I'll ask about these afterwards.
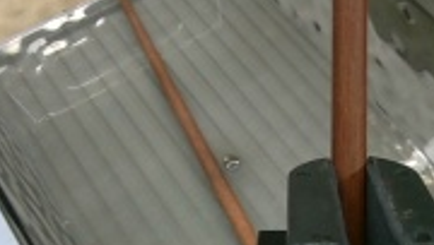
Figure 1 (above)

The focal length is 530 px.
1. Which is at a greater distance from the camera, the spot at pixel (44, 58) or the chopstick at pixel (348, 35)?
The spot at pixel (44, 58)
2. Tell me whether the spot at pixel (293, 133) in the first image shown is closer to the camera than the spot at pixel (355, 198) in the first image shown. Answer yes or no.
No
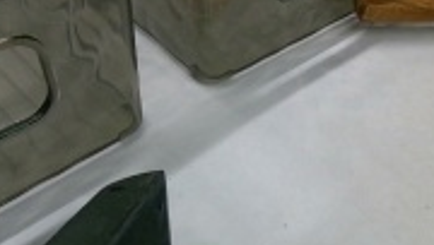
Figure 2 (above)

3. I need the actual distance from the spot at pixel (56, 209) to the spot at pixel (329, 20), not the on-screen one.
15 centimetres
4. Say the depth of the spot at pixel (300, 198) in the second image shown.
19 centimetres
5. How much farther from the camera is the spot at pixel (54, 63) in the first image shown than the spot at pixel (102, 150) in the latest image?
8 centimetres
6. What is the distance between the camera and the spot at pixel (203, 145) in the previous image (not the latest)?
24 centimetres
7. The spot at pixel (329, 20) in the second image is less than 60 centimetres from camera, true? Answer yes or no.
Yes
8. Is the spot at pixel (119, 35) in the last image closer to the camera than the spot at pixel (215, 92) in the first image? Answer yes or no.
Yes
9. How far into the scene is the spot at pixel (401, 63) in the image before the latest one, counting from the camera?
21 centimetres
